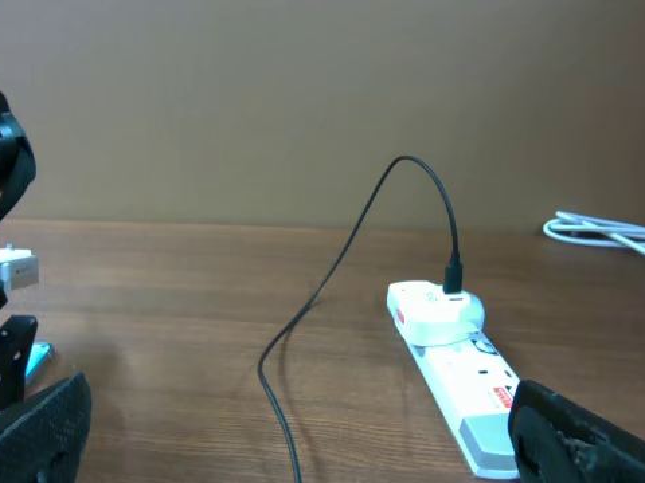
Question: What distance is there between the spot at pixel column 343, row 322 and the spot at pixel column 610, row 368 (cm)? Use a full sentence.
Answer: From the spot at pixel column 343, row 322 to the spot at pixel column 610, row 368 it is 23.5 cm.

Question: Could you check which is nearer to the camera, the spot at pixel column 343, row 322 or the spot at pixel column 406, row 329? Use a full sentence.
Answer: Depth-wise, of the spot at pixel column 343, row 322 and the spot at pixel column 406, row 329, the nearer is the spot at pixel column 406, row 329.

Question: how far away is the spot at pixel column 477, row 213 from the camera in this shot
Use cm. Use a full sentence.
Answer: Relative to the camera, the spot at pixel column 477, row 213 sits at a depth of 64.6 cm.

